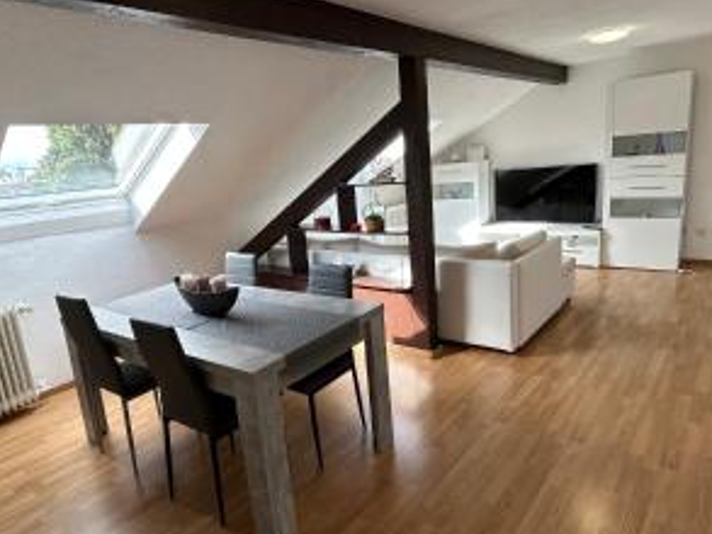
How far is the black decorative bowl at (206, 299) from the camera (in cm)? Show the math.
Endpoints: (174, 285), (240, 287)
Actual size: about 33.0 cm
Apparent size = sqrt((240 - 174)^2 + (287 - 285)^2) = 66 px
Focal length: about 510 px
Depth = focal length * actual size / apparent size = 510 * 33.0 / 66 = 255.0 cm
